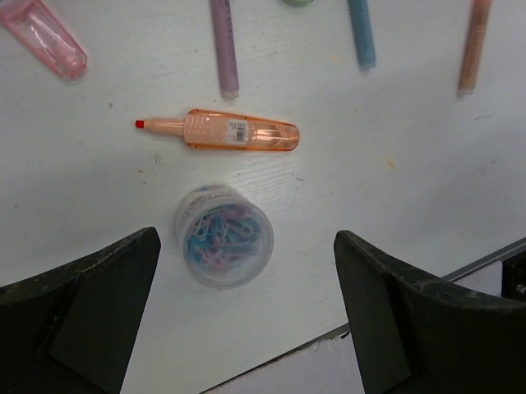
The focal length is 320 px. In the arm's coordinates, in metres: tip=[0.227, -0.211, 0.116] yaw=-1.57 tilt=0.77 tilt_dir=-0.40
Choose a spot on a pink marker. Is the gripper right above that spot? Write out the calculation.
Pink marker: pixel (28, 18)
Where the gripper would land: (218, 212)
Error right in the image: about -0.098 m
Error up in the image: about 0.111 m
Image right, in the arm's axes = (cos(yaw), sin(yaw)) = (cos(-1.57), sin(-1.57)) = (0.001, -1.000)
Image up, in the arm's axes = (-sin(yaw), cos(yaw)) = (1.000, 0.001)
Move = error right * image right + error up * image up = -0.098 * (0.001, -1.000) + 0.111 * (1.000, 0.001) = (0.111, 0.098) m
Goal = tip + move = (0.227, -0.211) + (0.111, 0.098) = (0.338, -0.113) m
Distance to move = sqrt(0.111^2 + 0.098^2) = 0.148 m
Lined up (within 0.02 m)? 0.148 >= 0.02, so no
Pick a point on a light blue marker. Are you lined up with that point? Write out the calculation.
Light blue marker: pixel (362, 30)
Where the gripper would land: (218, 212)
Error right in the image: about 0.123 m
Error up in the image: about 0.126 m
Image right, in the arm's axes = (cos(yaw), sin(yaw)) = (cos(-1.57), sin(-1.57)) = (0.001, -1.000)
Image up, in the arm's axes = (-sin(yaw), cos(yaw)) = (1.000, 0.001)
Move = error right * image right + error up * image up = 0.123 * (0.001, -1.000) + 0.126 * (1.000, 0.001) = (0.126, -0.123) m
Goal = tip + move = (0.227, -0.211) + (0.126, -0.123) = (0.353, -0.334) m
Distance to move = sqrt(0.126^2 + (-0.123)^2) = 0.176 m
Lined up (within 0.02 m)? 0.176 >= 0.02, so no
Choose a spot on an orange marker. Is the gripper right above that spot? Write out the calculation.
Orange marker: pixel (466, 74)
Where the gripper would land: (218, 212)
Error right in the image: about 0.238 m
Error up in the image: about 0.102 m
Image right, in the arm's axes = (cos(yaw), sin(yaw)) = (cos(-1.57), sin(-1.57)) = (0.001, -1.000)
Image up, in the arm's axes = (-sin(yaw), cos(yaw)) = (1.000, 0.001)
Move = error right * image right + error up * image up = 0.238 * (0.001, -1.000) + 0.102 * (1.000, 0.001) = (0.102, -0.238) m
Goal = tip + move = (0.227, -0.211) + (0.102, -0.238) = (0.329, -0.449) m
Distance to move = sqrt(0.102^2 + (-0.238)^2) = 0.259 m
Lined up (within 0.02 m)? 0.259 >= 0.02, so no
